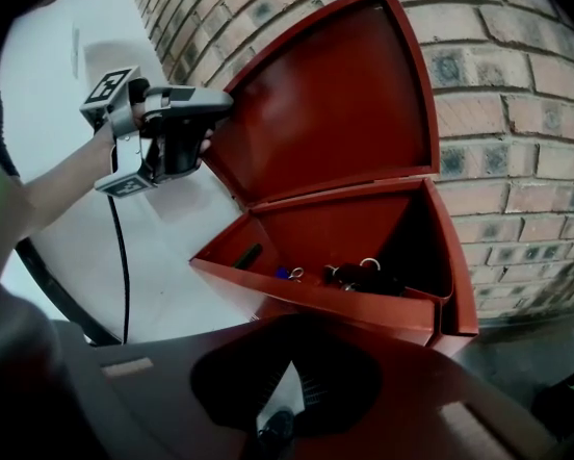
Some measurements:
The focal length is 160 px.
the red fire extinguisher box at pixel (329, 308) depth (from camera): 9.3 cm
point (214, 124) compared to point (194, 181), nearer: point (214, 124)
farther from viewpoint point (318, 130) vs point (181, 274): point (181, 274)
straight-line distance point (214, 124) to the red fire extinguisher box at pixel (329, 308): 24.7 cm
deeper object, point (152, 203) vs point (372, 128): point (152, 203)
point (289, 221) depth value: 31.1 cm
